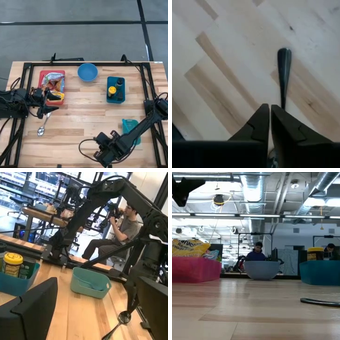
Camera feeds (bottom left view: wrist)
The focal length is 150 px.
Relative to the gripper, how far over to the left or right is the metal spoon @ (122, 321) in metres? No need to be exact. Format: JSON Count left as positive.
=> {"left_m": -0.11}
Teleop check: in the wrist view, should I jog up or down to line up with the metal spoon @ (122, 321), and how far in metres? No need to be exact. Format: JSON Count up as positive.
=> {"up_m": -0.31}
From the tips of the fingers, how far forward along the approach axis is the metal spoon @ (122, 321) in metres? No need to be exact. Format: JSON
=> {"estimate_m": 0.30}
